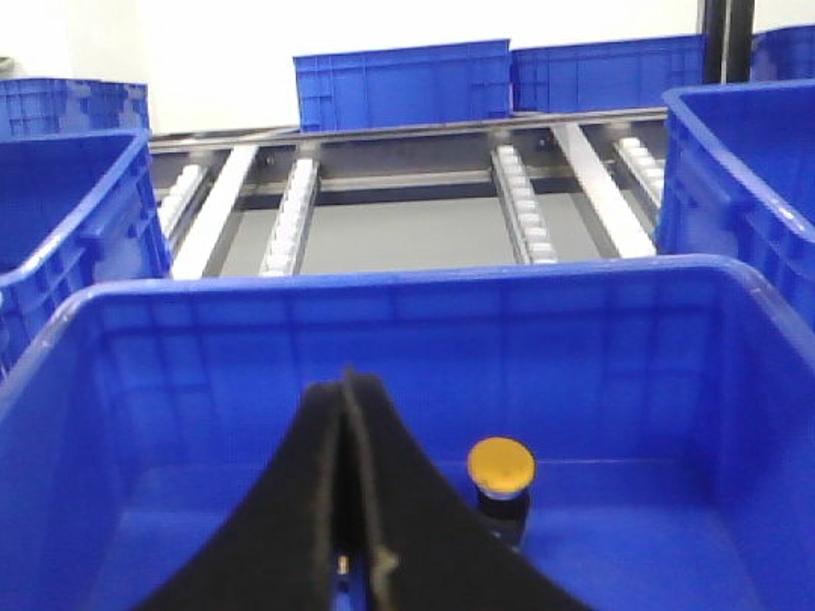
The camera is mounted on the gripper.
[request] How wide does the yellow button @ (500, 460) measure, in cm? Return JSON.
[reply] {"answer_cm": 3.7}
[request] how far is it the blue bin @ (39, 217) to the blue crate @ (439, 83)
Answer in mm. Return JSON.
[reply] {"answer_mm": 816}
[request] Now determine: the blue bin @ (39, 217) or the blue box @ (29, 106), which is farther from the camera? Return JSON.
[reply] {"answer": "blue box"}
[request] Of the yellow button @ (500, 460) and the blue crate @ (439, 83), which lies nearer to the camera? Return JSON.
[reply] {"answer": "yellow button"}
